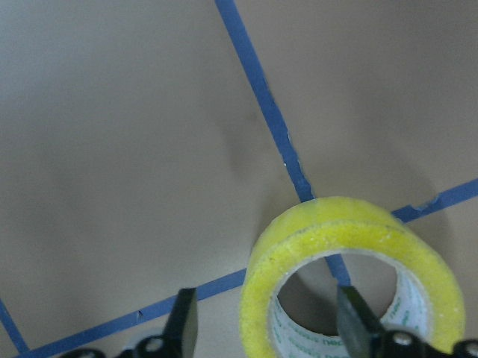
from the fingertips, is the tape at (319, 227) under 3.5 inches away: yes
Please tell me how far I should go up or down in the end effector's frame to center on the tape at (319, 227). 1.3 inches up
